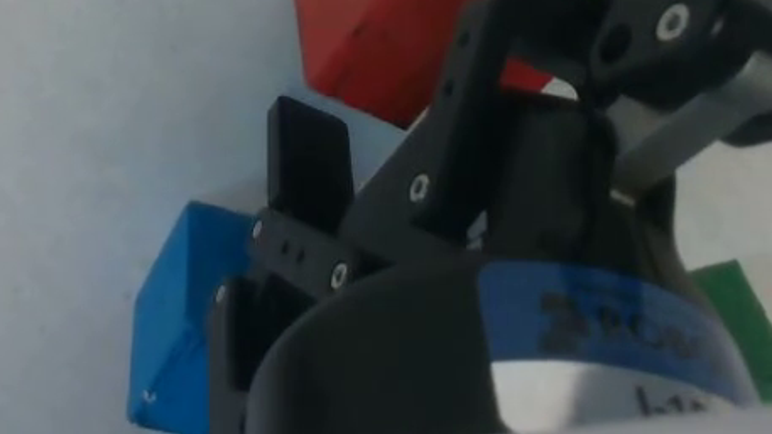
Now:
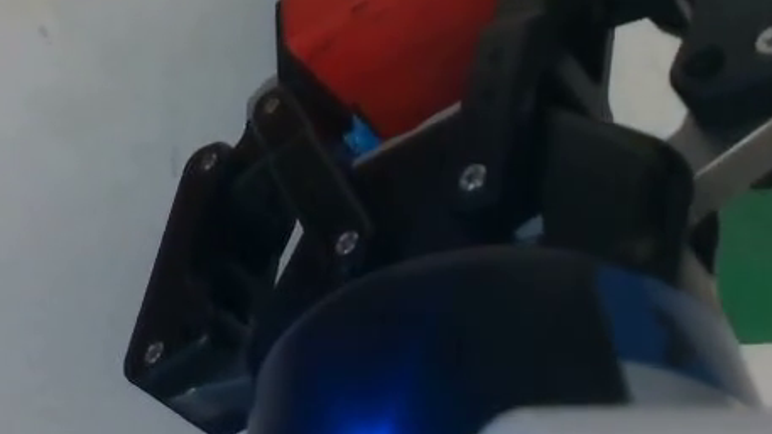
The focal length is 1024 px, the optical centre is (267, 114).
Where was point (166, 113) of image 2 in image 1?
out of view
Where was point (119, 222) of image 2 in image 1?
out of view
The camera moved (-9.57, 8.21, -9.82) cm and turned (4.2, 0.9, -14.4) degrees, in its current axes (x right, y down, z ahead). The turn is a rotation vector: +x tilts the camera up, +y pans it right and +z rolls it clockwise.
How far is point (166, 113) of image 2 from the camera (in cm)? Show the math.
Same point in image 1: out of view, so can't triangulate
Depth by eye ≈ 44.9 cm
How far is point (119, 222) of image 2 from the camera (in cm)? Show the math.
Same point in image 1: out of view, so can't triangulate
Depth by eye ≈ 48.7 cm
